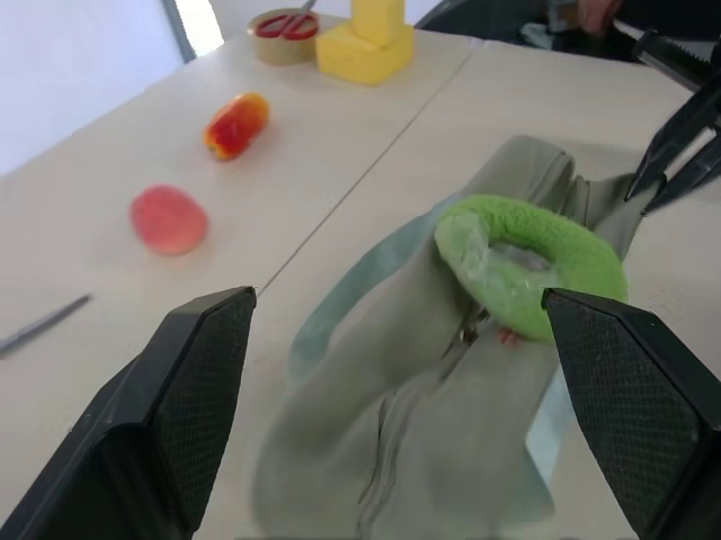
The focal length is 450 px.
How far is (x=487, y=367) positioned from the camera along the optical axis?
0.613ft

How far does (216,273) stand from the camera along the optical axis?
0.388m

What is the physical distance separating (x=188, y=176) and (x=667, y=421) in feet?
1.627

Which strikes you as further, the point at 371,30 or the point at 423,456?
the point at 371,30

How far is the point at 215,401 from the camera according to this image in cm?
7.7

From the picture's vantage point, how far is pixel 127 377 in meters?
0.064

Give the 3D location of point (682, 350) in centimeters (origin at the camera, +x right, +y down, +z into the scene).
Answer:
(5.0, 1.2, 6.9)

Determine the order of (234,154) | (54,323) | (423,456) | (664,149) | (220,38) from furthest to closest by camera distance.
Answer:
(220,38), (234,154), (54,323), (664,149), (423,456)

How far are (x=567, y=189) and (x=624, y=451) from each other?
0.196 meters

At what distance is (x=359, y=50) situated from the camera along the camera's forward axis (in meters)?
0.569

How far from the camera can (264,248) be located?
40.4cm

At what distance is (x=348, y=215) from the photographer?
1.396 feet

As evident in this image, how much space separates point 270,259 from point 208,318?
32.3 centimetres

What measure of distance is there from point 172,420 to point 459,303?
0.502 feet

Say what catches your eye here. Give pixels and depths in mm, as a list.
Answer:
- keychain [528,264]: 192 mm

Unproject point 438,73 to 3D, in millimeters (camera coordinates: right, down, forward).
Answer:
(108, -274, 605)

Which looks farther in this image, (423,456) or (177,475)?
(423,456)

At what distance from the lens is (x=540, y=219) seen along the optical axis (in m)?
0.193
